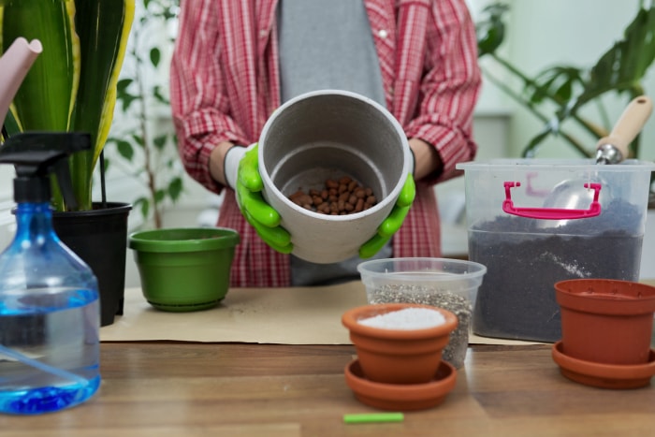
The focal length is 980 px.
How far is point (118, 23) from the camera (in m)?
1.263
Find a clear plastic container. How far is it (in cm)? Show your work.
Location: (429, 290)
Opposite edges: (365, 261), (472, 312)
Size in the image = √((472 - 365)² + (312 - 261)²) = 119 px
Real size ≈ 14.0 cm
Distance from the camera = focal length × real size / size in the image = 980 × 14.0 / 119 = 115.3 cm
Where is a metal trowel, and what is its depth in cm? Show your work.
Location: (604, 155)
Opposite edges: (552, 226), (649, 98)
Size in the image = √((649 - 552)² + (226 - 98)²) = 161 px
Real size ≈ 20.4 cm
Distance from the camera = focal length × real size / size in the image = 980 × 20.4 / 161 = 124.2 cm
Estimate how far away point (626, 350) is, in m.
1.076
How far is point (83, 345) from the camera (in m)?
1.060
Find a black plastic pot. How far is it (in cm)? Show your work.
Location: (100, 249)
Opposite edges: (89, 211), (118, 314)
Size in the image = √((118 - 89)² + (314 - 211)²) = 107 px
Real size ≈ 14.3 cm
Distance from the camera = focal length × real size / size in the image = 980 × 14.3 / 107 = 131.0 cm
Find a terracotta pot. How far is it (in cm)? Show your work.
Location: (398, 345)
Opposite edges: (350, 337), (442, 352)
Size in the image = √((442 - 350)² + (352 - 337)²) = 93 px
Real size ≈ 9.6 cm
Distance from the camera = focal length × real size / size in the image = 980 × 9.6 / 93 = 101.2 cm
